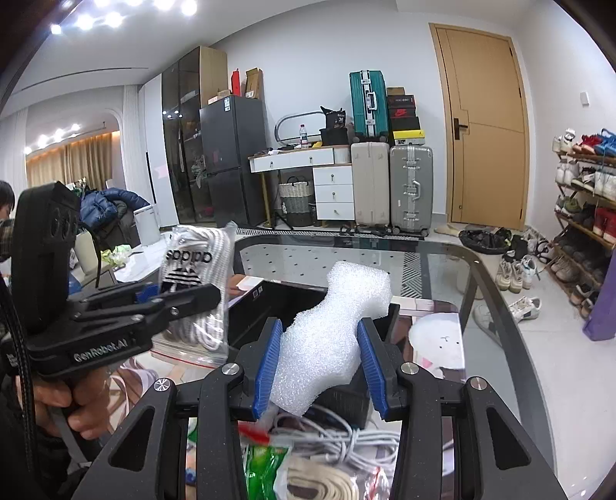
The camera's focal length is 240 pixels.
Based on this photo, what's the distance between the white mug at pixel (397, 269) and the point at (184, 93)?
There isn't a white mug in this view.
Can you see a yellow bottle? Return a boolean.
false
Which has more distance from the camera: the point at (367, 218) or the open black bin at pixel (277, 308)?
The point at (367, 218) is more distant.
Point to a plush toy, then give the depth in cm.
I can't spot any plush toy.
